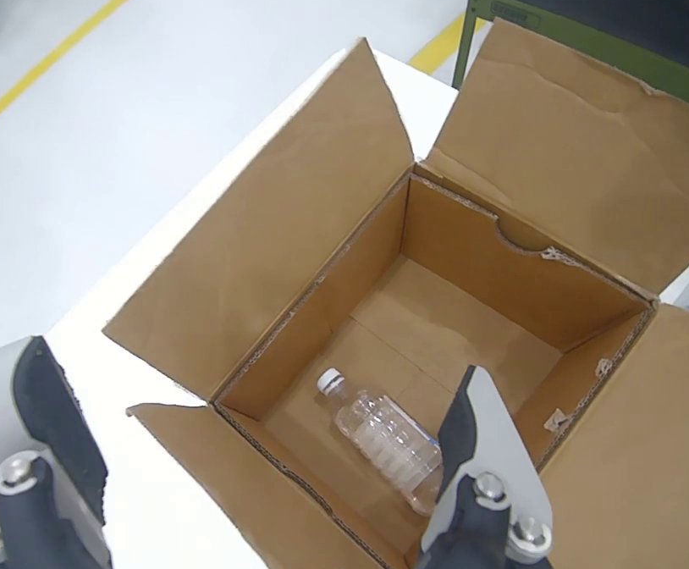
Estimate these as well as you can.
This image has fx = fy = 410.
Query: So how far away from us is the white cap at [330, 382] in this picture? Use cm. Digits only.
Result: 45.5
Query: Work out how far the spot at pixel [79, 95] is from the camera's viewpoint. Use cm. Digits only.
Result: 169.1
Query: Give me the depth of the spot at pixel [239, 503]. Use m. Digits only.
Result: 0.214
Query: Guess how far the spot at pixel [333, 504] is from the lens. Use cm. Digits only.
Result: 35.8
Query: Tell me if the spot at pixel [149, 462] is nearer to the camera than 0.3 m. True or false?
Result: false
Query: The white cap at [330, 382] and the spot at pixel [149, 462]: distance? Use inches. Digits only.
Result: 10.4
